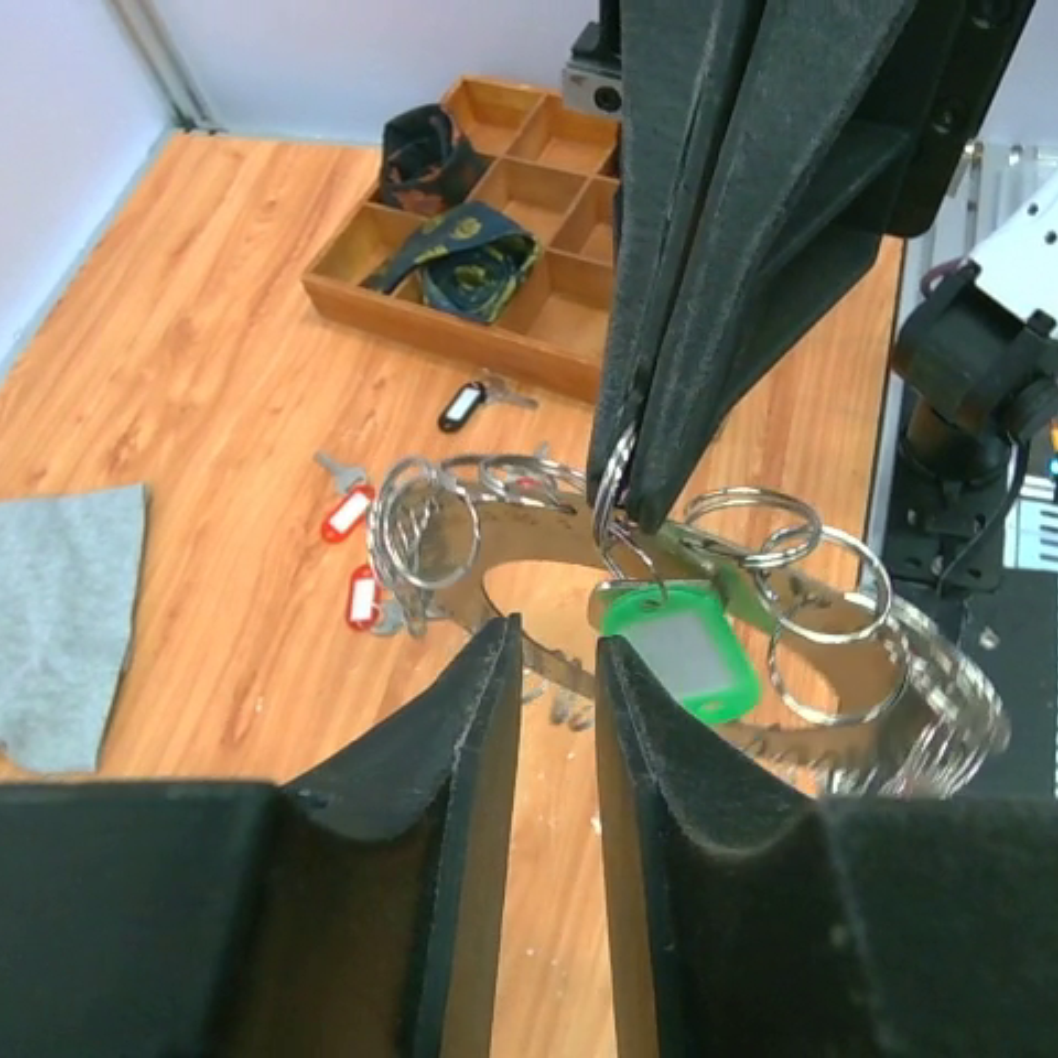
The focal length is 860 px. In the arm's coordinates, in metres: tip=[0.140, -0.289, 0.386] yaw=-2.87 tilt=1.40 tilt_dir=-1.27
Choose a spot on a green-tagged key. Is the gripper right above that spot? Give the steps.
Green-tagged key: at (682, 633)
Spot straight below the gripper: (659, 911)
Error right in the image: about 0.022 m
Error up in the image: about 0.004 m
Image right, in the arm's axes = (cos(yaw), sin(yaw)) = (cos(-2.87), sin(-2.87)) = (-0.963, -0.268)
Image up, in the arm's axes = (-sin(yaw), cos(yaw)) = (0.268, -0.963)
Move = error right * image right + error up * image up = 0.022 * (-0.963, -0.268) + 0.004 * (0.268, -0.963) = (-0.020, -0.010) m
New position = tip + move = (0.140, -0.289) + (-0.020, -0.010) = (0.120, -0.299) m
Length of the move = sqrt((-0.020)^2 + (-0.010)^2) = 0.022 m
Lined up (within 0.02 m)? 0.022 >= 0.02, so no
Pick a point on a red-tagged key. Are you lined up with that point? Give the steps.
Red-tagged key: at (362, 600)
Spot straight below the gripper: (659, 911)
Error right in the image: about -0.191 m
Error up in the image: about 0.190 m
Image right, in the arm's axes = (cos(yaw), sin(yaw)) = (cos(-2.87), sin(-2.87)) = (-0.963, -0.268)
Image up, in the arm's axes = (-sin(yaw), cos(yaw)) = (0.268, -0.963)
Move = error right * image right + error up * image up = -0.191 * (-0.963, -0.268) + 0.190 * (0.268, -0.963) = (0.235, -0.132) m
New position = tip + move = (0.140, -0.289) + (0.235, -0.132) = (0.375, -0.421) m
Length of the move = sqrt(0.235^2 + (-0.132)^2) = 0.270 m
Lined up (within 0.02 m)? 0.270 >= 0.02, so no
